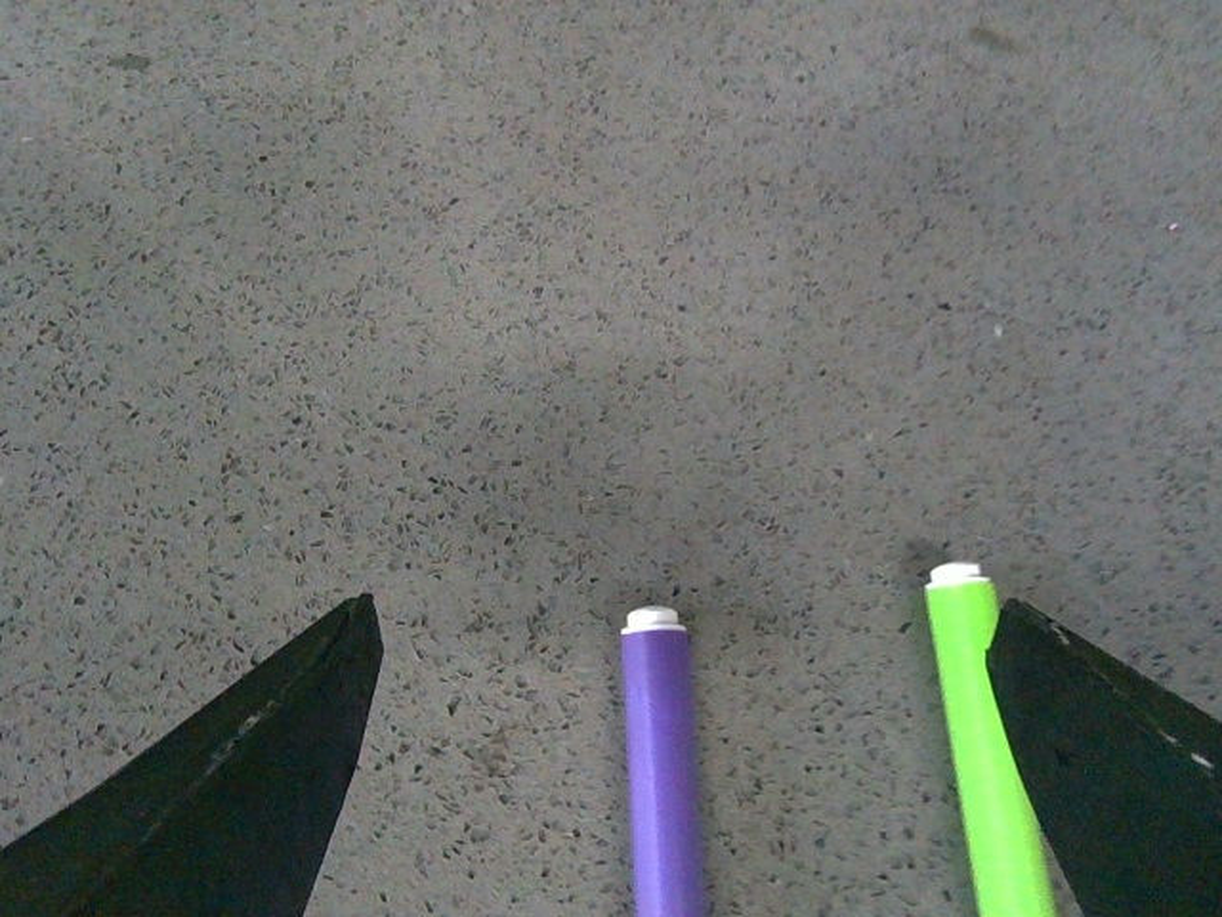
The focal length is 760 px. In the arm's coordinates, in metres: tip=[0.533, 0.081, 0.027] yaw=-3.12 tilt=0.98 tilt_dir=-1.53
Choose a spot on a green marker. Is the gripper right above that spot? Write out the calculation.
Green marker: pixel (1012, 883)
Spot straight below the gripper: (652, 715)
Gap right in the image ~ 0.077 m
Gap up in the image ~ -0.033 m
Image right, in the arm's axes = (cos(yaw), sin(yaw)) = (cos(-3.12), sin(-3.12)) = (-1.000, -0.022)
Image up, in the arm's axes = (-sin(yaw), cos(yaw)) = (0.022, -1.000)
Move = gap right * image right + gap up * image up = 0.077 * (-1.000, -0.022) + (-0.033) * (0.022, -1.000) = (-0.078, 0.031) m
Goal = tip + move = (0.533, 0.081) + (-0.078, 0.031) = (0.455, 0.112) m
Length of the move = sqrt((-0.078)**2 + 0.031**2) = 0.084 m
Lined up (within 0.02 m)? 0.084 >= 0.02, so no
